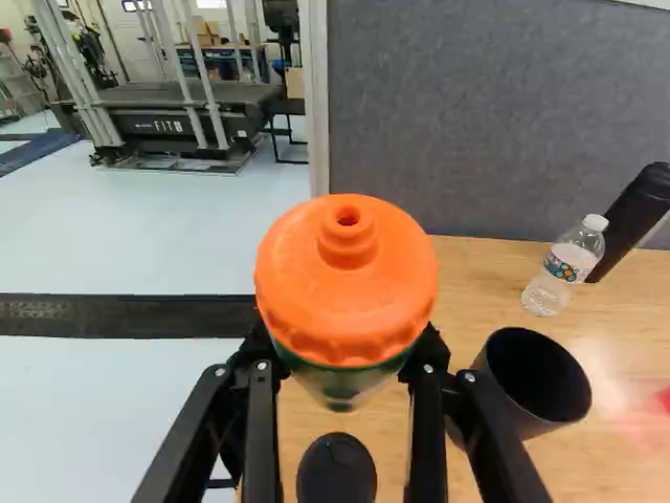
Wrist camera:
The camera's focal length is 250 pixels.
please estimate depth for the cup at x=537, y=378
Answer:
0.263 meters
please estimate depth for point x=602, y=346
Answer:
0.423 meters
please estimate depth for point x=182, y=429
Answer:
0.093 meters
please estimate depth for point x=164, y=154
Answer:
2.886 meters
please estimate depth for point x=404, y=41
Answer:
0.423 meters
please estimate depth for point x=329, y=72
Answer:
0.461 meters
